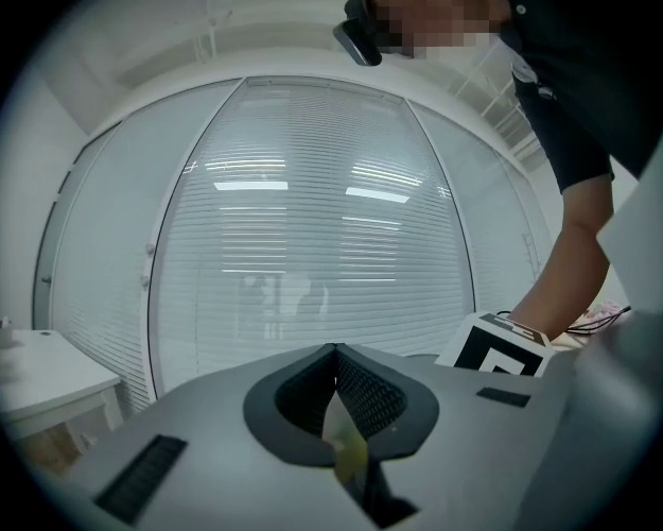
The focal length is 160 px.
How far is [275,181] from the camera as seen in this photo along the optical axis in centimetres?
46.2

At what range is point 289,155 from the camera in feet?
1.612

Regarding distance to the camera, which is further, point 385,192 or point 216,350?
point 385,192

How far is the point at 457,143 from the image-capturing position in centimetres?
68.8

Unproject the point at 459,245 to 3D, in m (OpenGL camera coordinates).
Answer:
(0.514, 0.079, -0.536)

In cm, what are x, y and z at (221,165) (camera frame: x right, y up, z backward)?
(-38.7, 34.9, -44.3)

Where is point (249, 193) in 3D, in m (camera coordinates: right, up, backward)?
(-0.252, 0.220, -0.440)

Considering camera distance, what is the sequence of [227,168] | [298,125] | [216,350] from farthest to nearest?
[298,125] > [227,168] > [216,350]

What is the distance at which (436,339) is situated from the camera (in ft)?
1.450

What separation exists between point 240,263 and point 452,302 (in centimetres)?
69.0

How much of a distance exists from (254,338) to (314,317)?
165mm

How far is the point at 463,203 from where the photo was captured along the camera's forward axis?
23.47 inches

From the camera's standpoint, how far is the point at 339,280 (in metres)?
0.431

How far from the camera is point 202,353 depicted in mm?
330

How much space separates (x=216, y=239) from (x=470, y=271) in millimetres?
891

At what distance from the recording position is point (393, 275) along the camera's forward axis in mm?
460

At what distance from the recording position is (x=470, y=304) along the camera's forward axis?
49.1 cm

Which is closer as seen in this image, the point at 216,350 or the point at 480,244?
the point at 216,350

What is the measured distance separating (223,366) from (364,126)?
1037mm

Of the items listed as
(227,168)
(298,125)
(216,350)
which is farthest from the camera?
(298,125)

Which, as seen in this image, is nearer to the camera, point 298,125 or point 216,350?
point 216,350

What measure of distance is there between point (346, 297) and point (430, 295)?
0.285 m

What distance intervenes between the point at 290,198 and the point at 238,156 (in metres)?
0.276
